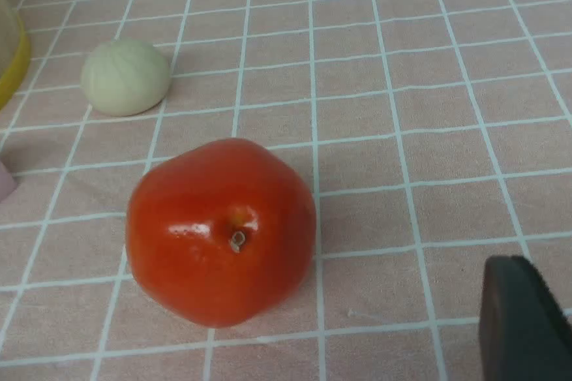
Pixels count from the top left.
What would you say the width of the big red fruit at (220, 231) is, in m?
0.08 m

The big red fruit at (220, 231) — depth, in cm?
22 cm

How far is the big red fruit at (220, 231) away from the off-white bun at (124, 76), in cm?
18 cm

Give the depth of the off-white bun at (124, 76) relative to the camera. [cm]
36 cm

